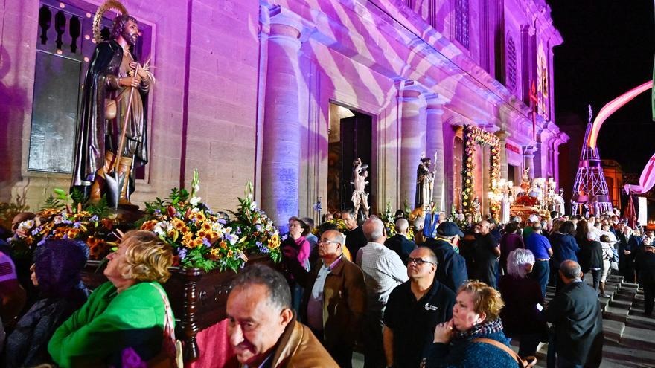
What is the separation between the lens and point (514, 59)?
2714cm

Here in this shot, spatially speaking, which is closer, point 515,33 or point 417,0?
point 417,0

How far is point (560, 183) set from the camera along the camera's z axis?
1626 inches

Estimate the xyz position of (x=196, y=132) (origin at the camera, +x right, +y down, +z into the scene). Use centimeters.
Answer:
(-261, -103, 843)

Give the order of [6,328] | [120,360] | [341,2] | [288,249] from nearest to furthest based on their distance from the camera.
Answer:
[120,360] → [6,328] → [288,249] → [341,2]

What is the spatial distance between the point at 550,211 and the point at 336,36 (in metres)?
16.5

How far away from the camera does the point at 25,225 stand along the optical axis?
3.95 meters

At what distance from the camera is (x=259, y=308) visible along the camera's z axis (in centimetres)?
168

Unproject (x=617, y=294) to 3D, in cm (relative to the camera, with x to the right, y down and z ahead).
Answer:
(738, 282, 1072)

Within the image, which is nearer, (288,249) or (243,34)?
(288,249)

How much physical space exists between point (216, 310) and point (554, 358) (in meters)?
3.86

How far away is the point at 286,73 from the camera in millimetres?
10508

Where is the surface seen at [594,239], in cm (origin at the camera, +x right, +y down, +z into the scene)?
(609, 127, 961)

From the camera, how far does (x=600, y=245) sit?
31.4 ft

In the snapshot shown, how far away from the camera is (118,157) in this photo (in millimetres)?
4871

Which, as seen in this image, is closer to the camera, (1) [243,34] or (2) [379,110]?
(1) [243,34]

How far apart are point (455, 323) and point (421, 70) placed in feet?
49.7

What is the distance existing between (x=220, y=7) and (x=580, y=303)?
27.3ft

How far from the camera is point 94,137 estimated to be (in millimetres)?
4660

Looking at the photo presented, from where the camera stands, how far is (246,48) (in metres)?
9.34

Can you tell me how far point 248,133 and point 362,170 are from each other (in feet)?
16.4

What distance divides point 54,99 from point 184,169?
240cm

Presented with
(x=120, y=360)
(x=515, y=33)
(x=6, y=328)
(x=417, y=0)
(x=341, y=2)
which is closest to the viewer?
(x=120, y=360)
